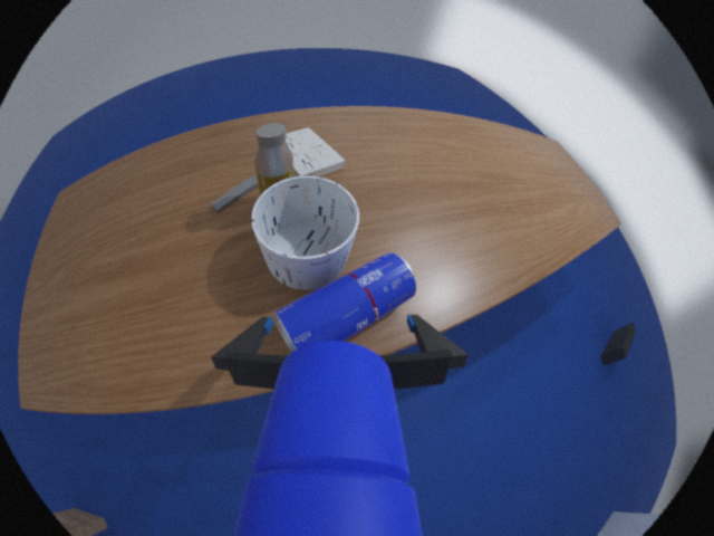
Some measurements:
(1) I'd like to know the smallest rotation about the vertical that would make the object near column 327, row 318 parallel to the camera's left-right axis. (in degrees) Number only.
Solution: 34
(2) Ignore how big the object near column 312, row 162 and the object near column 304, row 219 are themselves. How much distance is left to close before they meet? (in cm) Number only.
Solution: 6.7
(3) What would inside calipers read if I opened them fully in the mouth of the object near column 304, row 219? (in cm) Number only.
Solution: 9.6
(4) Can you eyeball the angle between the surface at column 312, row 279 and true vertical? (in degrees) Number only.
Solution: 2
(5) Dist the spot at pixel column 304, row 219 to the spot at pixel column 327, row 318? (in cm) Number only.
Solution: 15.0
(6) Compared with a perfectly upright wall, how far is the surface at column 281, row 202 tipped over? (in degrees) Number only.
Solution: 2
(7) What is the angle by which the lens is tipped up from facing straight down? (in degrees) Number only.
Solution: 29
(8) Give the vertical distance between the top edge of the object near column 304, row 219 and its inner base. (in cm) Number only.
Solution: 6.9
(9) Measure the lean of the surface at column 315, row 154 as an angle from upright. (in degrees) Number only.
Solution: 90
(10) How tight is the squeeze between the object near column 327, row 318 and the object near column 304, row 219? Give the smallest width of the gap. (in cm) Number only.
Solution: 1.0
